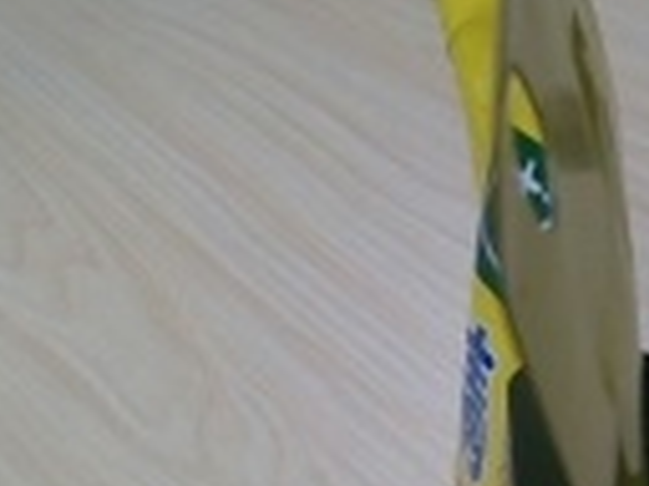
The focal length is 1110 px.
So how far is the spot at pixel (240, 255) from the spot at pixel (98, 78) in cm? 15.3
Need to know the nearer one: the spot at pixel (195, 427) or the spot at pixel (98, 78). spot at pixel (195, 427)
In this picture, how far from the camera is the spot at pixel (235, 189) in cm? 45.2
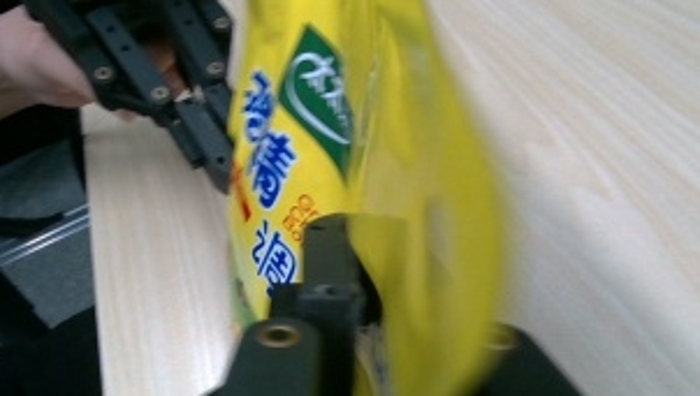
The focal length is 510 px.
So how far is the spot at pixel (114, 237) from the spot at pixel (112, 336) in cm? 6.8
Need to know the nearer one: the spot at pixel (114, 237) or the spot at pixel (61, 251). spot at pixel (114, 237)
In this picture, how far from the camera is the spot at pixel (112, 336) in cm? 25.4
